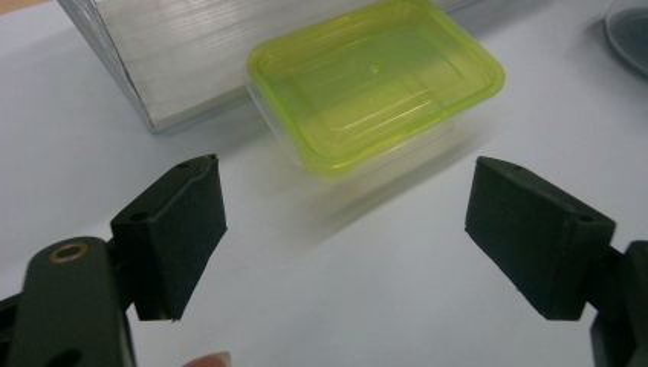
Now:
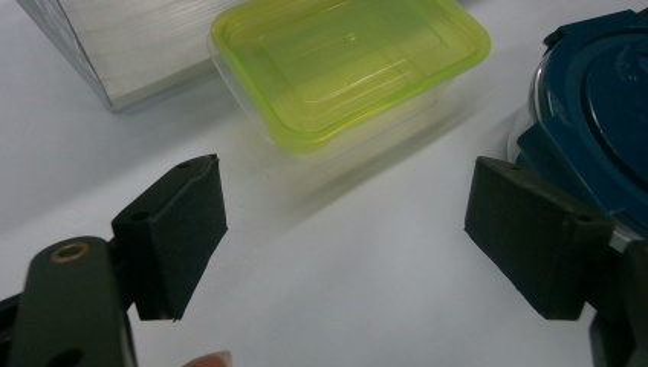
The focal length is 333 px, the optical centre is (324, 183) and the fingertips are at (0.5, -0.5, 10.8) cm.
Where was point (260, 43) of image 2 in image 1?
[290, 73]
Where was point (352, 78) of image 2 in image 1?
[375, 107]
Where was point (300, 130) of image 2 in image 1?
[326, 155]
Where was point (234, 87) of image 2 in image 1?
[266, 112]
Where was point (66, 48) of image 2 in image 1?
[116, 74]
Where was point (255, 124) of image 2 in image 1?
[285, 147]
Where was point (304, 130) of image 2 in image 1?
[330, 155]
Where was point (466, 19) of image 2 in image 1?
[482, 53]
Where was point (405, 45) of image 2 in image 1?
[424, 76]
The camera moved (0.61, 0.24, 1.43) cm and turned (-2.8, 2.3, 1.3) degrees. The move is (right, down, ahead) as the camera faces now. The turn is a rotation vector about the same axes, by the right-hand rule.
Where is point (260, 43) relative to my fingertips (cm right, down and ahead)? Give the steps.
In image 1: (290, 73)
Lens distortion: small
Corrected for the turn = (290, 73) rotated by (2.8, -2.3, -1.3) degrees = (273, 55)
Disparity in x = 273 - 260 = 13 px
Pixels from centre = 273 - 324 = -51 px
Depth = (focal length × move right - pixels from centre × move ahead) / disparity = (333 × 0.61 - (-51) × 1.43) / 13 = (203.13 - (-72.93)) / 13 = 276.06 / 13 = 21.2 cm
Right of the camera = (x - centre x) × depth / focal length = (260 - 324) × 21.2 / 333 = -4.1 cm
Down from the camera = (y - centre y) × depth / focal length = (43 - 183) × 21.2 / 333 = -8.9 cm
Offset = (right, down, depth) - fingertips = (-4.1, -8.9, 21.2) - (0.5, -0.5, 10.8) = (-4.6, -8.4, 10.4) cm
Between the fingers? no
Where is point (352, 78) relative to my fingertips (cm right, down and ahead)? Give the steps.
In image 1: (375, 107)
Lens distortion: small
Corrected for the turn = (375, 107) rotated by (2.8, -2.3, -1.3) degrees = (360, 89)
Disparity in y = 89 - 78 = 11 px
Pixels from centre = 89 - 183 = -94 px
Depth = (focal length × move down - pixels from centre × move ahead) / disparity = (333 × 0.24 - (-94) × 1.43) / 11 = (79.92 - (-134.42)) / 11 = 214.34 / 11 = 19.5 cm
Right of the camera = (x - centre x) × depth / focal length = (352 - 324) × 19.5 / 333 = 1.6 cm
Down from the camera = (y - centre y) × depth / focal length = (78 - 183) × 19.5 / 333 = -6.1 cm
Offset = (right, down, depth) - fingertips = (1.6, -6.1, 19.5) - (0.5, -0.5, 10.8) = (1.1, -5.6, 8.7) cm
Between the fingers? no
